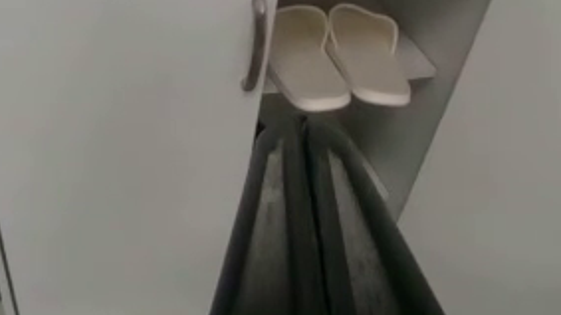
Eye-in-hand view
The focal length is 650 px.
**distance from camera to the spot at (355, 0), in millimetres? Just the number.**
887

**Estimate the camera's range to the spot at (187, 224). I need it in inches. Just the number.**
27.4

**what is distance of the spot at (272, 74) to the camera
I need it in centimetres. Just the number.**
70.0

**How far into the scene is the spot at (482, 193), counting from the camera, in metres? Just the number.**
0.769

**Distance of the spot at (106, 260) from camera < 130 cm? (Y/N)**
Y

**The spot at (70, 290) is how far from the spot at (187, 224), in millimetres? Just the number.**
148

